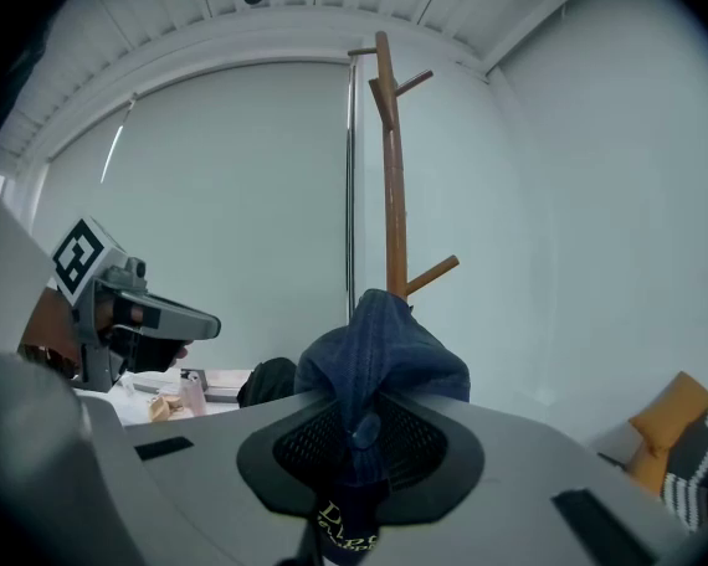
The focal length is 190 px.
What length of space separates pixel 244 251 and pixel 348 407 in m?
0.853

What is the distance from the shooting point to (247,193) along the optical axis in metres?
0.733

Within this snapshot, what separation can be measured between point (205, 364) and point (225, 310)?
0.318 m

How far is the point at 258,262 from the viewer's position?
2.556ft

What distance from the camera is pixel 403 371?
0.286ft

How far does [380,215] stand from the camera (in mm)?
628

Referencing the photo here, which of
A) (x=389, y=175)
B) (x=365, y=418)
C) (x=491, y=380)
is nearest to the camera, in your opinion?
(x=365, y=418)

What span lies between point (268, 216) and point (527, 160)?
53.74 inches

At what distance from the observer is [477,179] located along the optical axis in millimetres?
677

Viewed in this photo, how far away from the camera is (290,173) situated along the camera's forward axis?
29.70 inches

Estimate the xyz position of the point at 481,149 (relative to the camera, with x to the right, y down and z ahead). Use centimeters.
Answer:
(58.9, -64.7, 67.2)

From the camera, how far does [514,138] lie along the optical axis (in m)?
0.687

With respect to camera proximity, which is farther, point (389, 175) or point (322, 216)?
point (322, 216)

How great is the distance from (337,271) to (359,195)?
1.113 feet

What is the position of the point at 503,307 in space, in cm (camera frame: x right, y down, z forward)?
(70.7, 11.2, 72.9)

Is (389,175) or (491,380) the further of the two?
(491,380)

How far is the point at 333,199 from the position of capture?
0.803 metres

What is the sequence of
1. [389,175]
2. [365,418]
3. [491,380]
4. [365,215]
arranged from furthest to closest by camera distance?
[491,380] → [365,215] → [389,175] → [365,418]

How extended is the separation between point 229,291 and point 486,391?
135.0 centimetres

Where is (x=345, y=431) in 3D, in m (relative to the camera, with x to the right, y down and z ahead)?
(-0.006, 0.076, 0.081)

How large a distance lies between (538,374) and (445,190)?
1077 mm

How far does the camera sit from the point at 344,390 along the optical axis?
8.1cm
